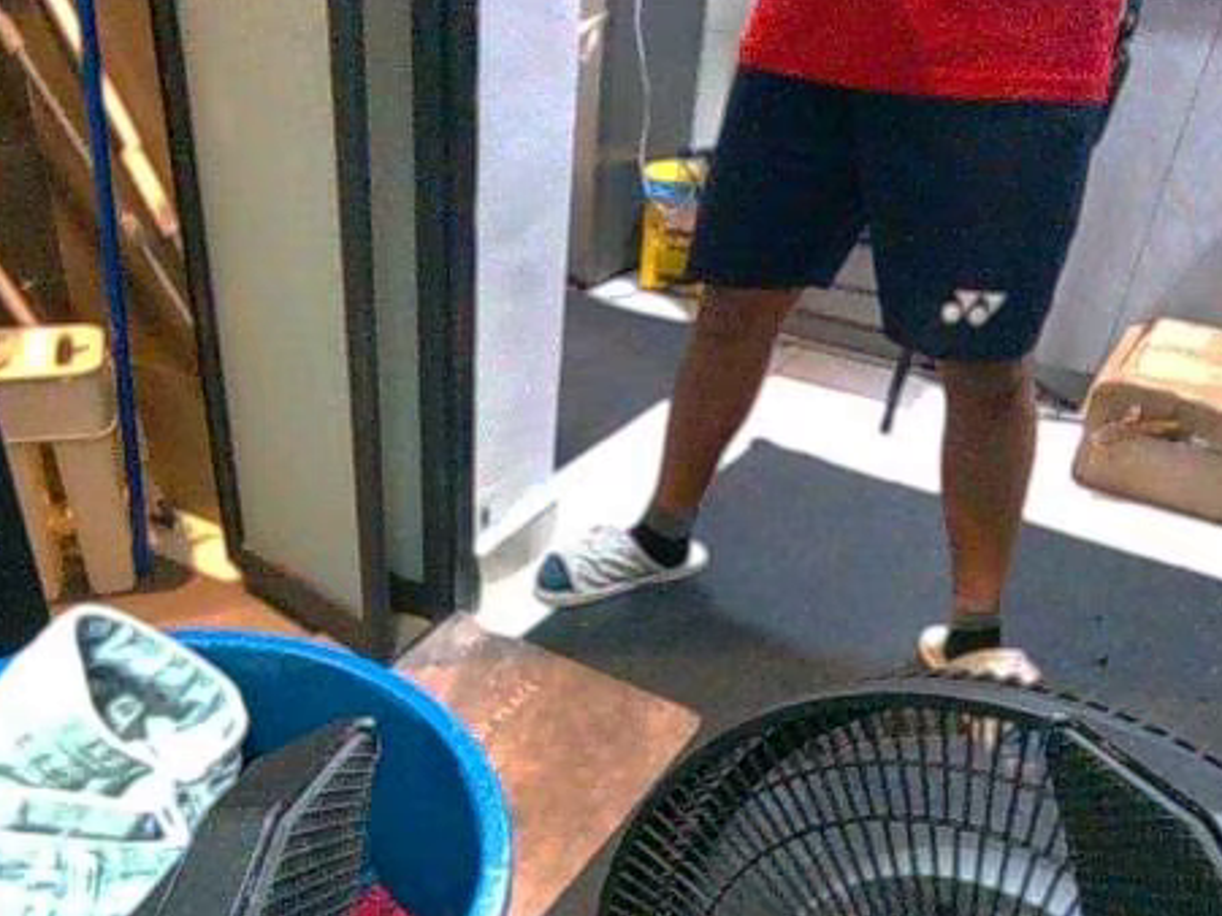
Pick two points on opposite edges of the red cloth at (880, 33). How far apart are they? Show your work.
True size ≈ 35.6 cm
Edges: (746, 33), (1114, 33)
Size in the image = 1114 − 746 = 368 px
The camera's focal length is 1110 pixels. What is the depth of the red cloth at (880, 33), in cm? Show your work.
Depth = focal length × true size / size in the image = 1110 × 35.6 / 368 = 107.4 cm
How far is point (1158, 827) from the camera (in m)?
0.089
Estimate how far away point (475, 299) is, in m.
1.281
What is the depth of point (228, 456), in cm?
144.2
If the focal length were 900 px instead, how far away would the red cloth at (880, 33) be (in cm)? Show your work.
Depth = focal length × true size / size in the image = 900 × 35.6 / 368 = 87.1 cm
